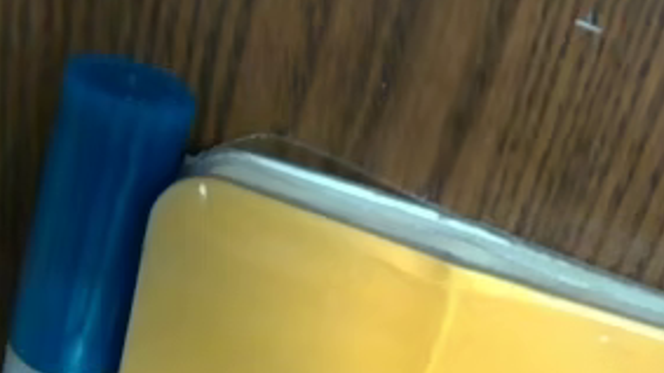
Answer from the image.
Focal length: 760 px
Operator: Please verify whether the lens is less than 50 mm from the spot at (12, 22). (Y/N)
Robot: N.
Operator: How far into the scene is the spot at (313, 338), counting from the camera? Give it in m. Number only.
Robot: 0.087
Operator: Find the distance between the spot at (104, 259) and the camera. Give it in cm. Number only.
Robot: 9.2
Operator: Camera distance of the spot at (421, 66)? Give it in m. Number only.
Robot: 0.091
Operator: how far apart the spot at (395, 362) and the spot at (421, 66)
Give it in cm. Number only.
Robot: 3.5
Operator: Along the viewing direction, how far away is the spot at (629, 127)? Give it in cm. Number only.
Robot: 8.7
